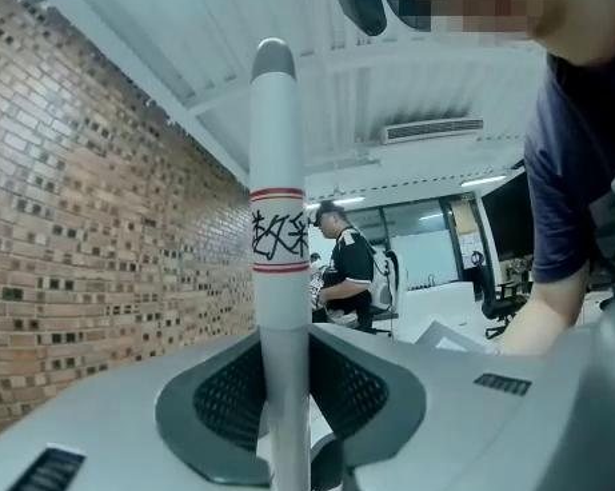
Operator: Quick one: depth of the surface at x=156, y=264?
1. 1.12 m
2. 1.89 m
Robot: 1.
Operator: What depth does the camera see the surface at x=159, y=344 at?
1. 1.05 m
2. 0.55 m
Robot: 1.
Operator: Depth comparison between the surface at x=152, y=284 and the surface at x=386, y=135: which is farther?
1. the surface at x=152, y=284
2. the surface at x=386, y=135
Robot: 2.
